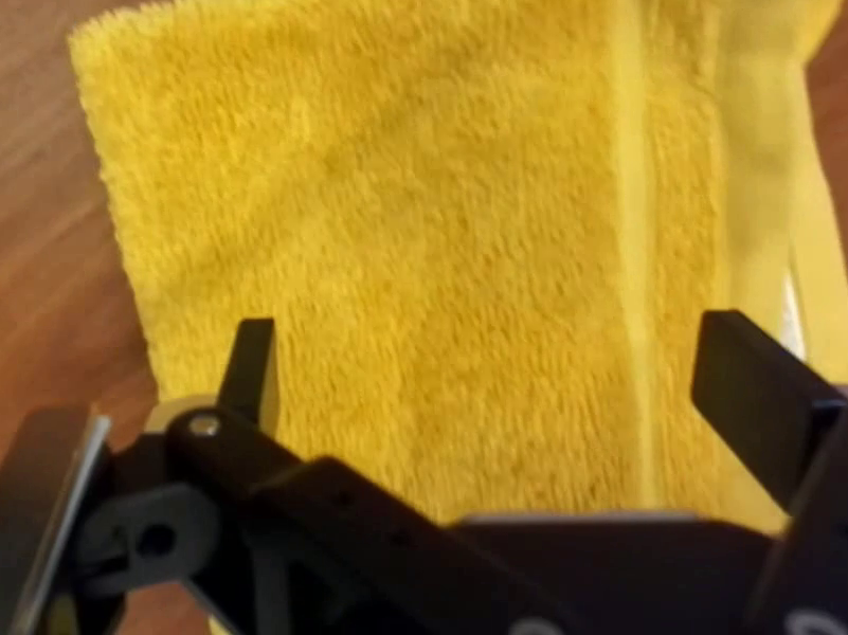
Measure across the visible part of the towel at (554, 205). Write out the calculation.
True size ≈ 17.1 cm
Edges: (113, 215), (829, 199)
Size in pixels = √((829 − 113)² + (215 − 199)²) = 716 px
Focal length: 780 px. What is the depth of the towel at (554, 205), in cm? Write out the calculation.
Depth = focal length × true size / size in pixels = 780 × 17.1 / 716 = 18.6 cm
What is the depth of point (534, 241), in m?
0.17
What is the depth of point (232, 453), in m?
0.11
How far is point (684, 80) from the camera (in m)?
0.17
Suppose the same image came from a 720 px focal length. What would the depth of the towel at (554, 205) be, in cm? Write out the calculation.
Depth = focal length × true size / size in pixels = 720 × 17.1 / 716 = 17.2 cm
